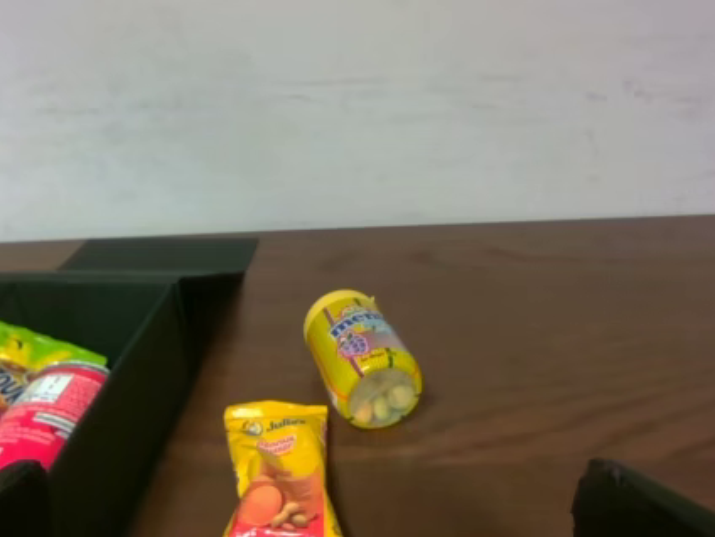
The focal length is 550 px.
Operator: Should the small red cylindrical can @ x=27, y=436 be slid right or left to be centred horizontally, assuming the camera doesn't move? Return JSON.
Robot: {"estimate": "right"}
Operator: To get to the small red cylindrical can @ x=27, y=436 in this view, which way must the yellow canister @ x=368, y=365 slide, left or right? Return JSON.
Robot: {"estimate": "left"}
Operator: Is the yellow canister @ x=368, y=365 narrow enough for a parallel gripper with a 100mm stroke? Return JSON.
Robot: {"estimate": true}
